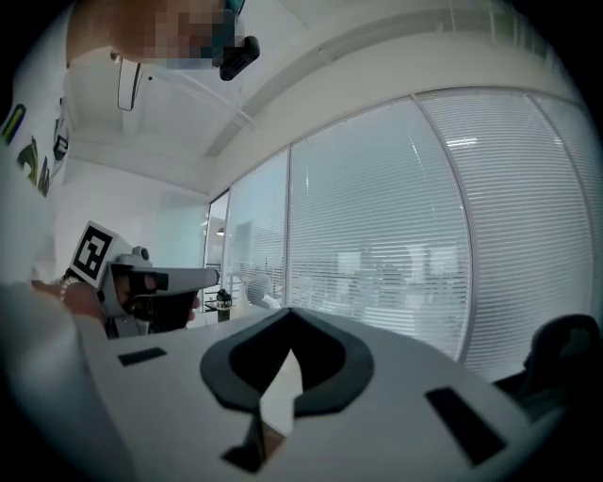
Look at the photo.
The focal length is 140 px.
what depth is pixel (x=233, y=265) at -> The z-distance from the camera to pixel (x=233, y=265) is 1.56 meters.
What's the camera's distance to pixel (x=198, y=219)? -> The distance between the camera and pixel (x=198, y=219) comes out to 2.29 meters.
Pixel (x=194, y=212) is how far from pixel (x=233, y=265)? -> Between pixel (x=233, y=265) and pixel (x=194, y=212), the distance is 1.55 meters.
Can you tell how far pixel (x=194, y=212) is from the camera? -> The distance from the camera to pixel (x=194, y=212) is 2.24 meters.
What's the range from the camera to pixel (x=379, y=126)? -> Pixel (x=379, y=126) is at a depth of 0.74 meters.
distance pixel (x=349, y=304) and pixel (x=198, y=219) -> distance from pixel (x=349, y=304) to pixel (x=198, y=219) is roughly 2.73 meters
